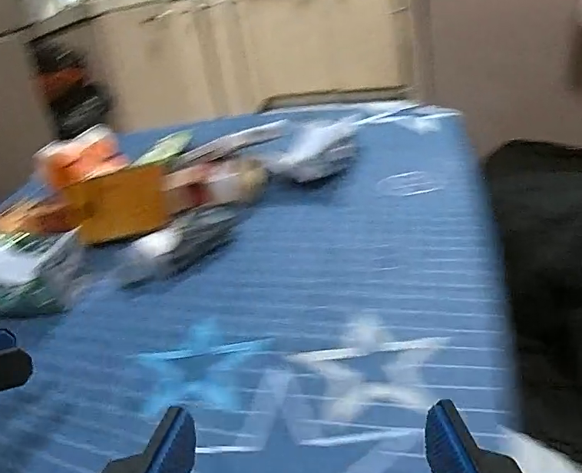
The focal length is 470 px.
The camera is separated from the surface at 462,296 by two hundred fifty-one millimetres.
The camera is separated from the surface at 173,229 by three hundred thirty-four millimetres.
The camera is separated from the surface at 73,178 by three hundred ninety-four millimetres.
The camera is separated from the surface at 63,460 by one hundred ninety-four millimetres.
